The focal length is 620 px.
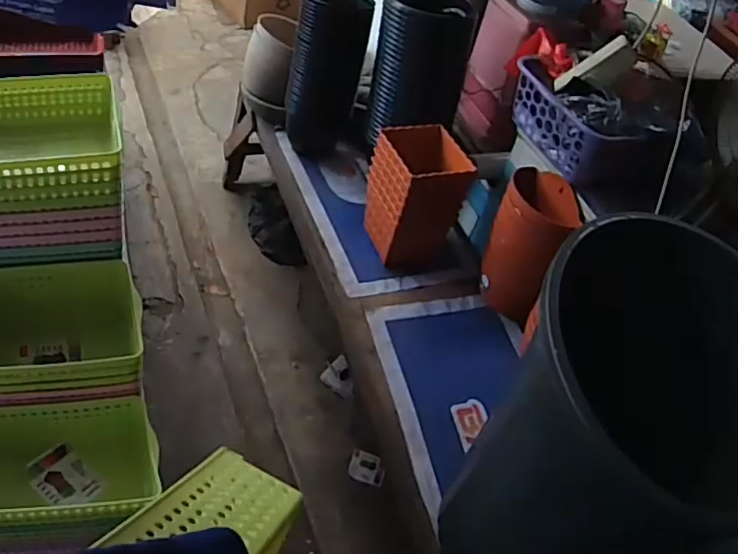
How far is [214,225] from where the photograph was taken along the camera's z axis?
85.64 inches

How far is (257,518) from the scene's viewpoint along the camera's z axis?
529mm

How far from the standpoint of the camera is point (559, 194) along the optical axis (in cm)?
131.2

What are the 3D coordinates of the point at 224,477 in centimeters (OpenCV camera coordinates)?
(-12.9, 19.8, 57.3)

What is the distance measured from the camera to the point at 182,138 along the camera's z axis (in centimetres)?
247.0

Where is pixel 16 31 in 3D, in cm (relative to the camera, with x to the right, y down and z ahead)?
(-98.6, -70.7, 146.0)

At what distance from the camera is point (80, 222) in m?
0.788

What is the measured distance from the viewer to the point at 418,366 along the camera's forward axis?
4.452 ft

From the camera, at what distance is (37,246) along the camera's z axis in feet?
2.569

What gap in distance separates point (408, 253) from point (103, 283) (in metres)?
0.793

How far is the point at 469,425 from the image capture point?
1.285 m

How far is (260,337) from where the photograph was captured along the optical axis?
190.8cm

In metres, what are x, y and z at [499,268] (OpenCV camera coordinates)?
(0.300, -0.012, 1.387)
